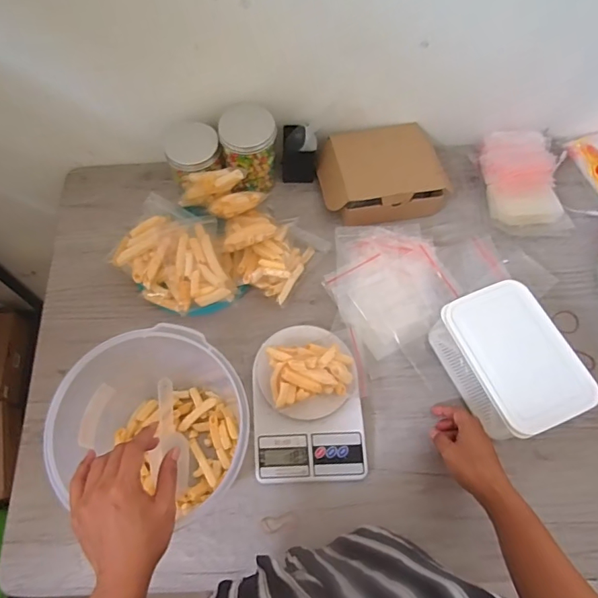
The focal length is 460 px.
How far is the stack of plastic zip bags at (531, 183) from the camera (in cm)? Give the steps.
Opposite edges: (525, 130), (525, 235)
Real size ≈ 17.5 cm
Apparent size = 235 - 130 = 105 px
Depth = focal length * real size / apparent size = 460 * 17.5 / 105 = 76.7 cm
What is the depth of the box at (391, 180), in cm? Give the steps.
Opposite edges: (317, 179), (449, 179)
Real size ≈ 22.5 cm
Apparent size = 449 - 317 = 132 px
Depth = focal length * real size / apparent size = 460 * 22.5 / 132 = 78.4 cm
